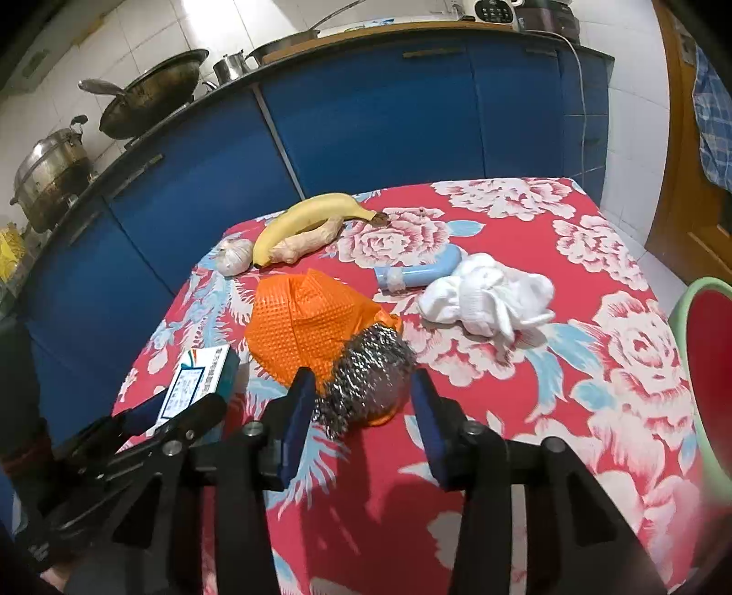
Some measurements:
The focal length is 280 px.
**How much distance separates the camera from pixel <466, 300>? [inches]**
6.5in

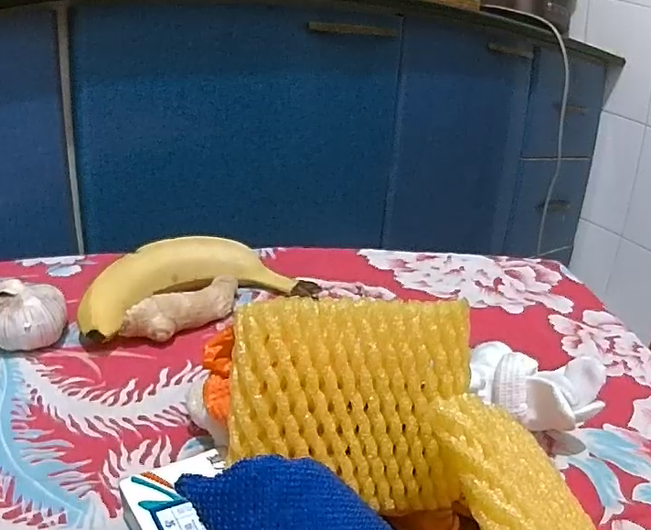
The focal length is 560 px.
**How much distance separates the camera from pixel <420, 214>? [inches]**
37.0in

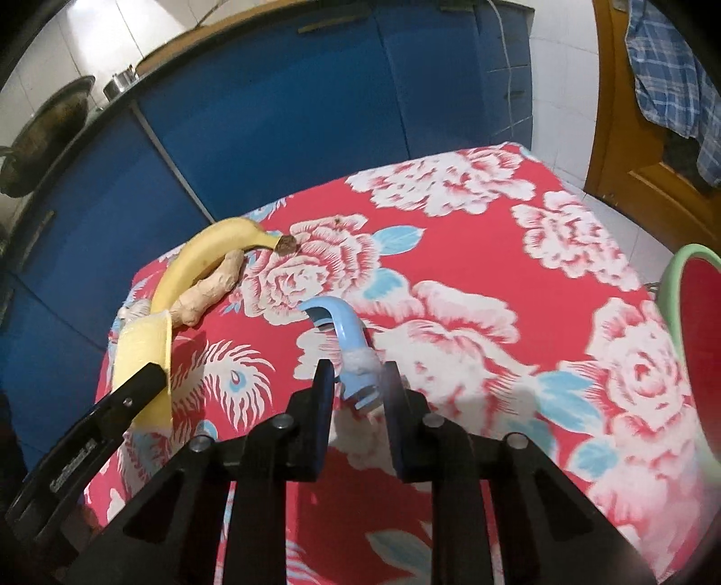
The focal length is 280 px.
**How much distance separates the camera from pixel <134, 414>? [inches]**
4.1in

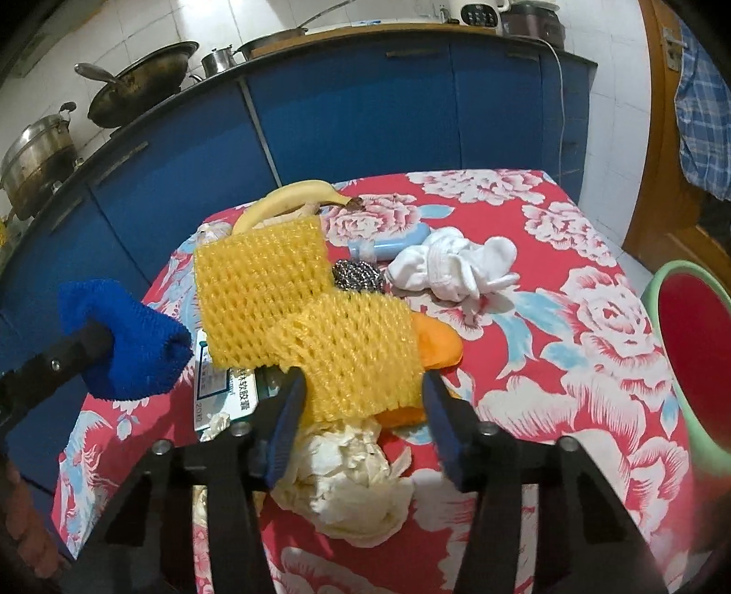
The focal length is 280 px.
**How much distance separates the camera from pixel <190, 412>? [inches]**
6.7in

